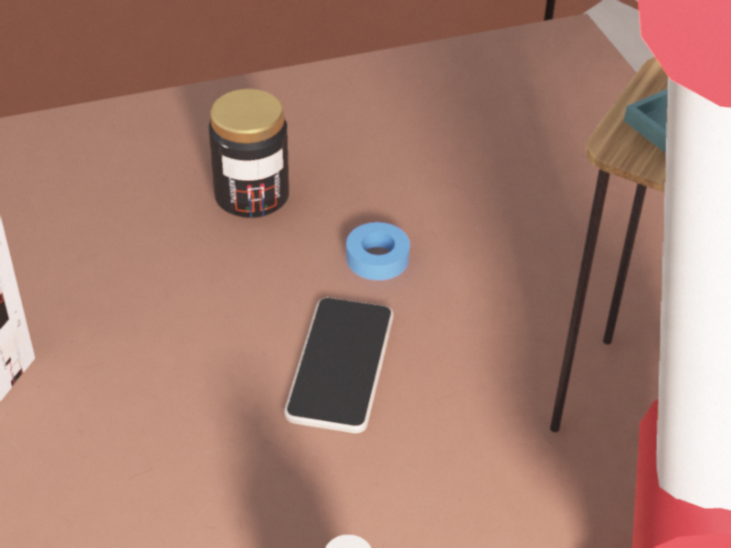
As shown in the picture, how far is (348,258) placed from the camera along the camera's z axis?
1.199 metres

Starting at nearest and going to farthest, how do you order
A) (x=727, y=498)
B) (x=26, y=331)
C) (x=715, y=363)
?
(x=715, y=363) < (x=727, y=498) < (x=26, y=331)

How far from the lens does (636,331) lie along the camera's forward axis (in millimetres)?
1150

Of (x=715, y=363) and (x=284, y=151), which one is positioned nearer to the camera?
(x=715, y=363)

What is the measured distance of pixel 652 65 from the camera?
36.68 inches

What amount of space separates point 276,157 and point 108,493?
1.204 ft

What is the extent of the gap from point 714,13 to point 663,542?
35.4 centimetres

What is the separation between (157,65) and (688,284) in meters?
1.999

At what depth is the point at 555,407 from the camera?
3.431ft

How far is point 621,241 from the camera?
1.237 metres

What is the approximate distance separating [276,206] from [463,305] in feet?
0.711

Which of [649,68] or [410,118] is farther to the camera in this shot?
[410,118]

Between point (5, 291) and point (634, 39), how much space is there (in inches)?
43.96

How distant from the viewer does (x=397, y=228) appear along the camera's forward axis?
3.990 feet

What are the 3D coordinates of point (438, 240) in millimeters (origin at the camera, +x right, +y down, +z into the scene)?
(71, -32, 1233)

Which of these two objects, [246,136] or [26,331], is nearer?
[26,331]

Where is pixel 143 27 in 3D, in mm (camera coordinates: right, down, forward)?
(-456, -505, 2596)

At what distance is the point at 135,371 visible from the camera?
110.5 cm

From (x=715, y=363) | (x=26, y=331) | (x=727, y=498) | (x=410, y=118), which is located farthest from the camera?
(x=410, y=118)

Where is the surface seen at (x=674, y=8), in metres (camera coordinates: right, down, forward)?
(0.122, -0.104, 0.499)

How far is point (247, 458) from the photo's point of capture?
1.039 meters

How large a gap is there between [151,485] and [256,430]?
99 mm

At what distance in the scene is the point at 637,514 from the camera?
2.575 feet
